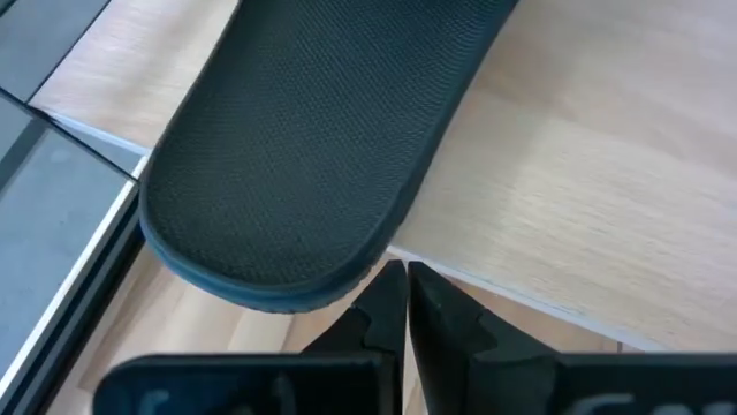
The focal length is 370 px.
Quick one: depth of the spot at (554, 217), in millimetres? 141 millimetres, roughly.
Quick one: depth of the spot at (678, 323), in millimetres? 128 millimetres, roughly.
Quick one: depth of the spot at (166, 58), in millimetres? 165 millimetres, roughly.
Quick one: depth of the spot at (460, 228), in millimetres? 139 millimetres, roughly.
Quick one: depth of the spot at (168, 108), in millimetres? 158 millimetres, roughly.
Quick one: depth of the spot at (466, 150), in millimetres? 149 millimetres, roughly.
